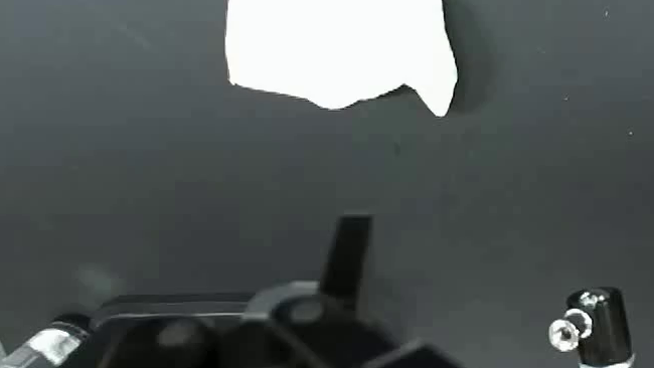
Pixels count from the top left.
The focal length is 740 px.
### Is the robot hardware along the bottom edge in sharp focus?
No, the hardware along the bottom looks blurry.

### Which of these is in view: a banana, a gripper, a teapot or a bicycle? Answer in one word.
Gripper

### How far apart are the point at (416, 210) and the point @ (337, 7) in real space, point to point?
18.7 cm

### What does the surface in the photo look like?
Plain and dark grey

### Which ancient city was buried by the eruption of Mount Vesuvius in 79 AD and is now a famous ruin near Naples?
Pompeii

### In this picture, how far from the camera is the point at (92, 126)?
74.1 cm

